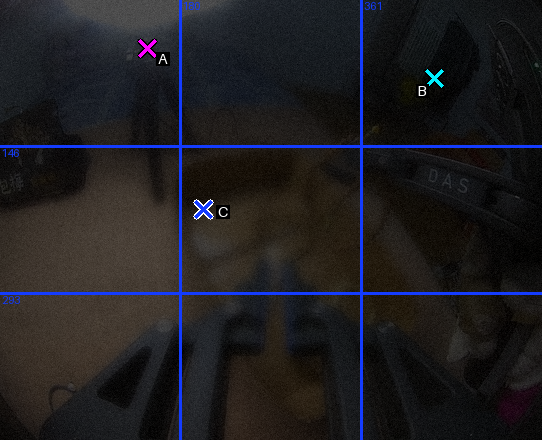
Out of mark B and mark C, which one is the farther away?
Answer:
mark B
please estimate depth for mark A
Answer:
15.4 cm
